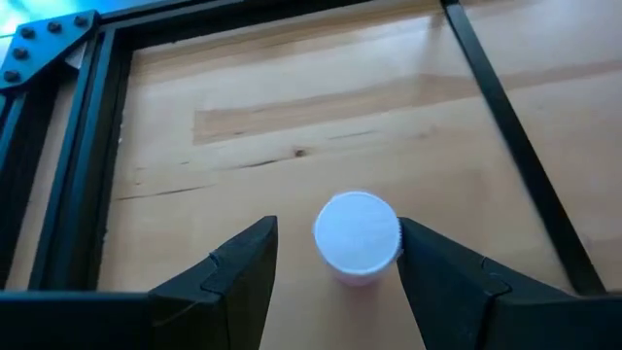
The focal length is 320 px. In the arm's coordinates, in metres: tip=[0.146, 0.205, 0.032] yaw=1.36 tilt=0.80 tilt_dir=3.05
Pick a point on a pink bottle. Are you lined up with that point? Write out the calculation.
Pink bottle: pixel (357, 239)
Spot straight below the gripper: (346, 257)
Error right in the image ≈ 0.005 m
Error up in the image ≈ -0.005 m, ignoring height (the point only appears above the landing spot because of the viewpoint)
Image right, in the arm's axes = (cos(yaw), sin(yaw)) = (cos(1.36), sin(1.36)) = (0.209, 0.978)
Image up, in the arm's axes = (-sin(yaw), cos(yaw)) = (-0.978, 0.209)
Move = error right × image right + error up × image up = 0.005 × (0.209, 0.978) + (-0.005) × (-0.978, 0.209) = (0.006, 0.004) m
Target = tip + move = (0.146, 0.205) + (0.006, 0.004) = (0.152, 0.209) m
Length of the move = √(0.006² + 0.004²) = 0.007 m
Lined up (within 0.02 m)? 0.007 < 0.02, so yes
